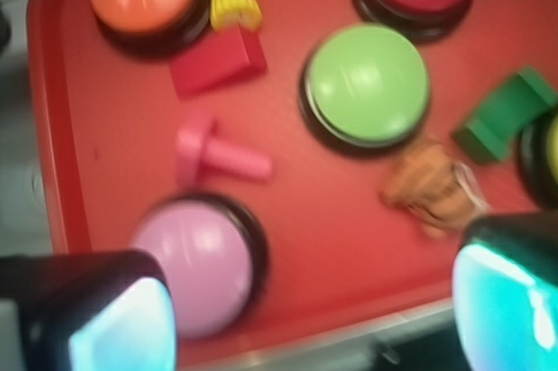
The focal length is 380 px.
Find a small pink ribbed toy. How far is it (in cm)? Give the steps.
Position in the image: (203, 152)
Endpoints: (176, 150), (255, 150)
Span in the image = 255 - 176 = 79 px
Actual span ≈ 4.8 cm
Distance = focal length * actual span / span in the image = 380 * 4.8 / 79 = 23.1 cm
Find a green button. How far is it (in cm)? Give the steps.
Position in the image: (366, 76)
Endpoints: (309, 64), (427, 104)
Span in the image = sqrt((427 - 309)^2 + (104 - 64)^2) = 125 px
Actual span ≈ 7.4 cm
Distance = focal length * actual span / span in the image = 380 * 7.4 / 125 = 22.5 cm
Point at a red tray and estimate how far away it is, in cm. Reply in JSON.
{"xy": [353, 261], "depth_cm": 24.1}
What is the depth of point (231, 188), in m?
0.246
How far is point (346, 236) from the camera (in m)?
0.243
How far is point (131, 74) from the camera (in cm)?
26.0
